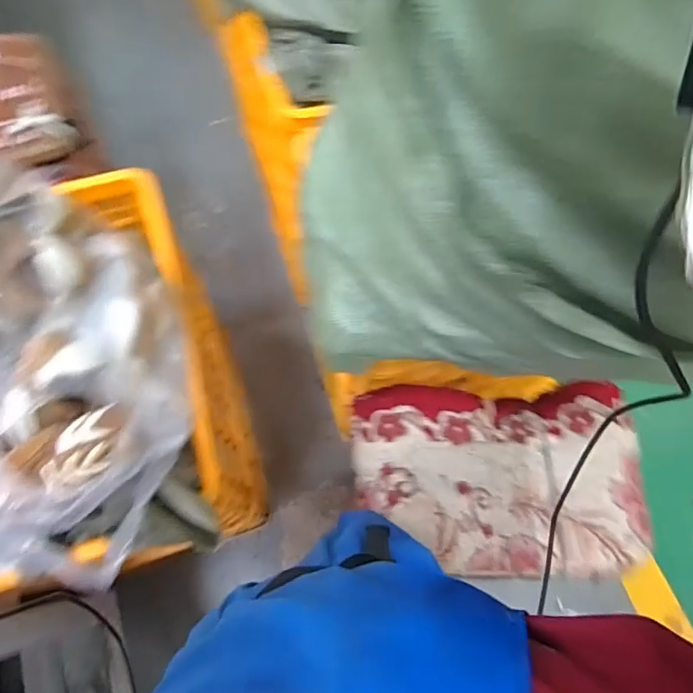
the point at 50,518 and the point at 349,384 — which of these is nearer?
the point at 50,518

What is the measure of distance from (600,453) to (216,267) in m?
1.369

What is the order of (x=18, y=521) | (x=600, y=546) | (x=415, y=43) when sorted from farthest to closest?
1. (x=600, y=546)
2. (x=18, y=521)
3. (x=415, y=43)

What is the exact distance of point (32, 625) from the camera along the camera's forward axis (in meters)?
1.021

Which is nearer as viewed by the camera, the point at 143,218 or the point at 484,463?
the point at 484,463

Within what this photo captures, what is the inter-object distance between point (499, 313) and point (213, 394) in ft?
2.355

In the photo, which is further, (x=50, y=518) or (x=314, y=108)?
(x=314, y=108)

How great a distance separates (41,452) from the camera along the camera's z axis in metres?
0.528

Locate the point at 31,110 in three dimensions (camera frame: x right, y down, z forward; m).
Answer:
(-0.618, -0.464, 0.951)

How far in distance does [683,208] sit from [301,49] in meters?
0.883

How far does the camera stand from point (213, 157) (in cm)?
241.1

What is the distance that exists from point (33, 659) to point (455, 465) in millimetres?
989

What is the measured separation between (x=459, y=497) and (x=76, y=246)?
26.05 inches

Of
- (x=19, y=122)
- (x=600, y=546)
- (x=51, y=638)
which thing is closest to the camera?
(x=600, y=546)

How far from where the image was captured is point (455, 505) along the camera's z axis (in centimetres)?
71.3

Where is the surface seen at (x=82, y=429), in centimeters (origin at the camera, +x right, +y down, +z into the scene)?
(-29.9, 9.3, 54.9)

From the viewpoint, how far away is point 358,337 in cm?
58.9

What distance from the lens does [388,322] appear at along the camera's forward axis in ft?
1.943

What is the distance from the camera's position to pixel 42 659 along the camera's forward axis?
101.9 centimetres

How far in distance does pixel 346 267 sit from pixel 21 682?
1.107 meters

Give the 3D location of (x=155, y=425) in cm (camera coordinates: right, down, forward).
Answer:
(-20.7, 8.5, 52.5)

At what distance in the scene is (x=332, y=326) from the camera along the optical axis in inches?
23.10

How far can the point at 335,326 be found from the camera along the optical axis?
585 millimetres
